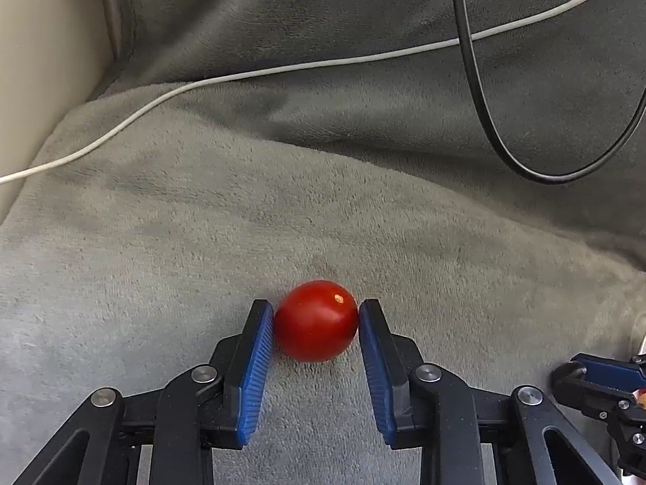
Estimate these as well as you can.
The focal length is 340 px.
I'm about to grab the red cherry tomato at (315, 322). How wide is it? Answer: About 2.9 cm, judging by the image.
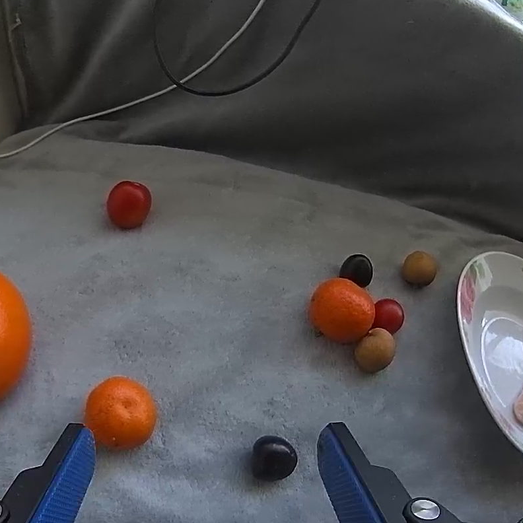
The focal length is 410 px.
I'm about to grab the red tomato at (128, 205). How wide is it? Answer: About 3.0 cm, judging by the image.
